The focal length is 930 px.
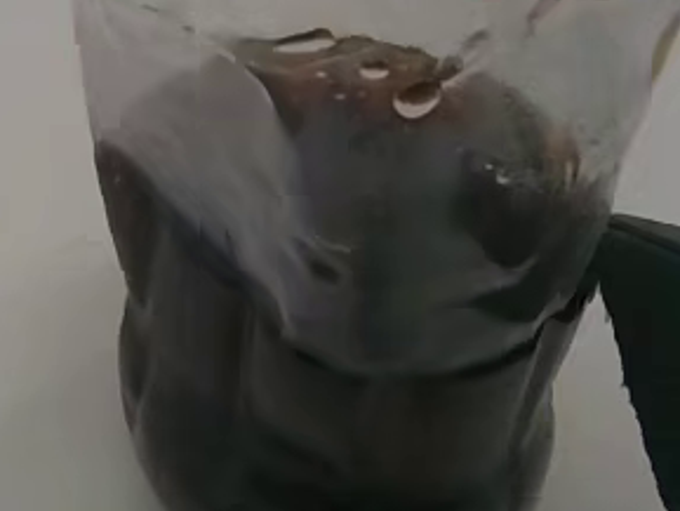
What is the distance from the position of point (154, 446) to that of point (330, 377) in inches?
1.10

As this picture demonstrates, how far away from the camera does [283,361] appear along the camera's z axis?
0.096 meters

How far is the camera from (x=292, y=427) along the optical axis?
102mm

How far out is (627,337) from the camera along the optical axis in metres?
0.098

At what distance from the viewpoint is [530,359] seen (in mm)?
103

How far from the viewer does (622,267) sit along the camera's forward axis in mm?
98

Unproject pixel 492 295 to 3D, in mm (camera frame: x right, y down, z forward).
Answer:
(14, 4, 94)

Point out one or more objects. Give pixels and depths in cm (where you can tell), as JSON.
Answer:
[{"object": "bottle", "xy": [377, 133]}, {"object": "drink", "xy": [354, 326], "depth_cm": 9.3}]

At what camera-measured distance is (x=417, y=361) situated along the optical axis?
3.77 inches

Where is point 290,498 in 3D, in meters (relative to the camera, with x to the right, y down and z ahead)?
(-0.006, 0.027, 0.108)

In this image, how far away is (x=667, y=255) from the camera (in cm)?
9.1

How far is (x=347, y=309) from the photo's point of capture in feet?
0.302
